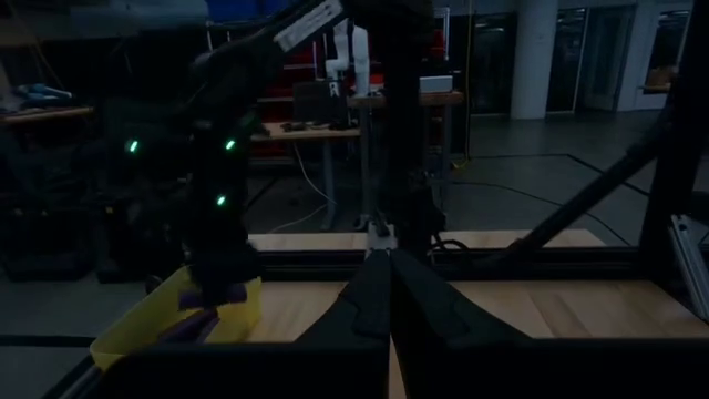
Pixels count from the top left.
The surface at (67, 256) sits 233 centimeters from the camera.
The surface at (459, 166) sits 402 centimeters from the camera.
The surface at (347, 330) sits 6 centimeters from the camera.
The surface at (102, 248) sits 226 centimeters from the camera.
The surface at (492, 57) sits 510 centimeters from the camera.
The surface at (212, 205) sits 36 centimeters from the camera.
